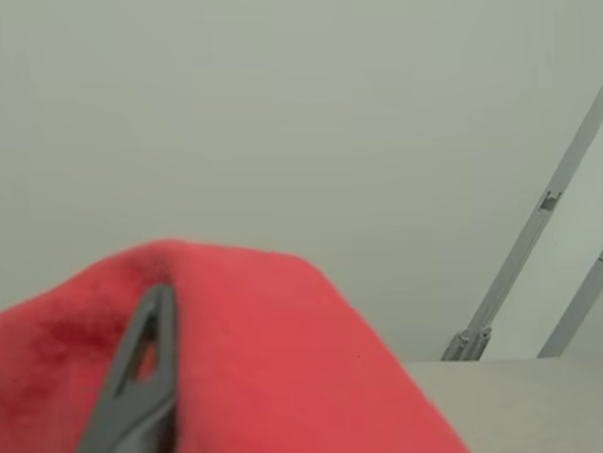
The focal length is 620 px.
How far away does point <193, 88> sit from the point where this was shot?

About 629 mm

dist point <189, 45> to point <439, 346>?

About 832 mm

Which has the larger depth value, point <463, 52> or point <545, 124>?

Point <545, 124>

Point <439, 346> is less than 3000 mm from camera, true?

Yes

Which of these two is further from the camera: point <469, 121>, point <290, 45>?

Point <469, 121>

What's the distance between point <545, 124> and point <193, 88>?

About 659 mm

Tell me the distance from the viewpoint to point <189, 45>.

About 606 mm

